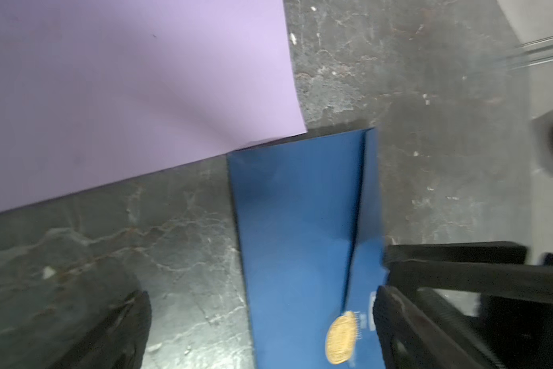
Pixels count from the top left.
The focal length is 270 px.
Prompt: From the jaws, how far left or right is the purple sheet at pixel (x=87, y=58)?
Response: left 5.9 cm

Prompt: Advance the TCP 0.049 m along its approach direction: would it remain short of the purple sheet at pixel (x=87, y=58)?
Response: no

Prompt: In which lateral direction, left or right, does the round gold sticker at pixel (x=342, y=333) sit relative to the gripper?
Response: right

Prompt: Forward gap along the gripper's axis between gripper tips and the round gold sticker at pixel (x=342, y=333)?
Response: about 3.7 cm

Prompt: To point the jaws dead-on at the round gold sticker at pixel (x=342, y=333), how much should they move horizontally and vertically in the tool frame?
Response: right 4.8 cm; down 7.5 cm

